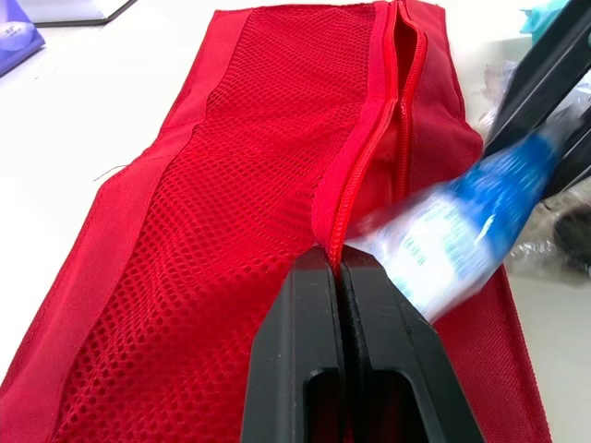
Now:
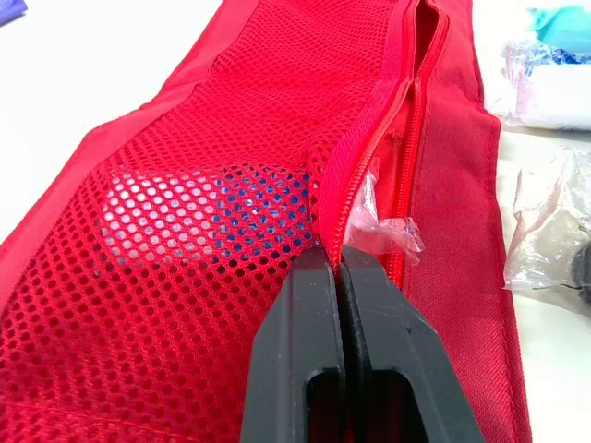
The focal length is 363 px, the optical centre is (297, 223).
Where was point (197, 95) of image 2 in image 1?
[197, 138]
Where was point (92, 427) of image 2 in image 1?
out of view
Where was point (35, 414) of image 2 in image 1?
out of view
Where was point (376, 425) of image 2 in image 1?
on the gripper
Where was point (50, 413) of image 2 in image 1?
out of view
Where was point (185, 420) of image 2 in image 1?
out of view
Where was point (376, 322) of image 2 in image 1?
on the gripper
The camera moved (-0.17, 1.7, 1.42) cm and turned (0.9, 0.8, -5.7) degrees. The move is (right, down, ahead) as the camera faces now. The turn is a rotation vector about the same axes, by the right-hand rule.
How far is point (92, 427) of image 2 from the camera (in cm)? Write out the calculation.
Same point in image 1: out of view, so can't triangulate
Depth by eye ≈ 8.5 cm
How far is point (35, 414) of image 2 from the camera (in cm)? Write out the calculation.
Same point in image 1: out of view, so can't triangulate
Depth by eye ≈ 8.7 cm
